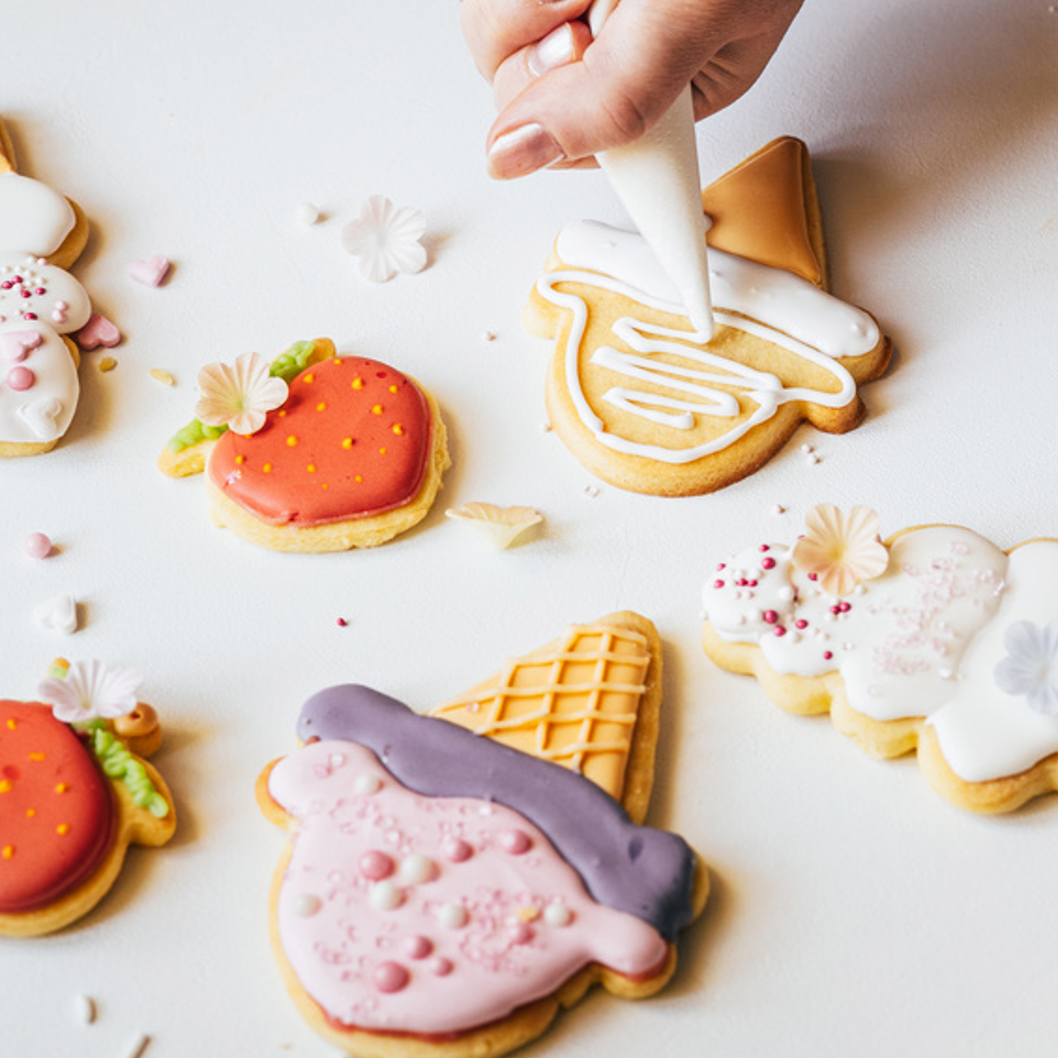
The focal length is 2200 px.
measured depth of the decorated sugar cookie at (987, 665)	38 cm
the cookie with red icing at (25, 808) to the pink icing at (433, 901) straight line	7 cm
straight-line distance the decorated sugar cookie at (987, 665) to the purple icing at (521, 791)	8 cm
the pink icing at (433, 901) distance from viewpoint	35 cm
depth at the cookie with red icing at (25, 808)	36 cm
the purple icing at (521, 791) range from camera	36 cm
